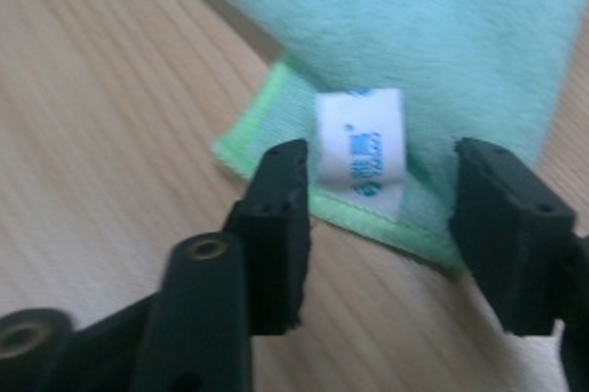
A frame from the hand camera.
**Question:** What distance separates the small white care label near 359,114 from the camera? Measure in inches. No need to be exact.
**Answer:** About 4 inches from the camera.

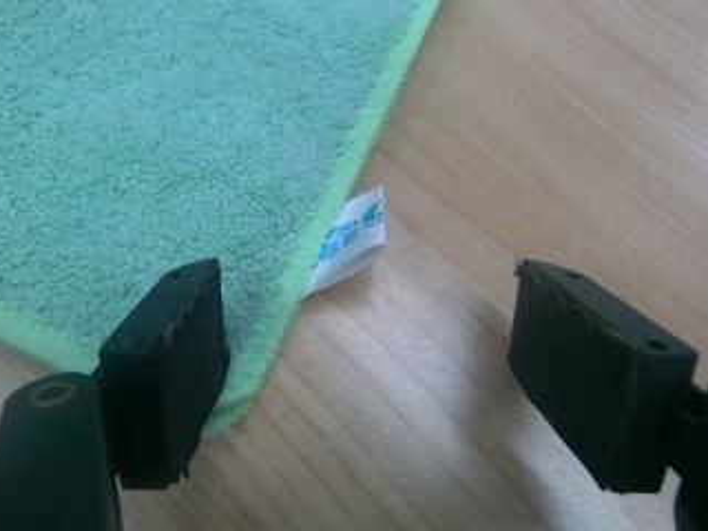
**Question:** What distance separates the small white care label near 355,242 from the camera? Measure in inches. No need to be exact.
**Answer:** About 5 inches from the camera.

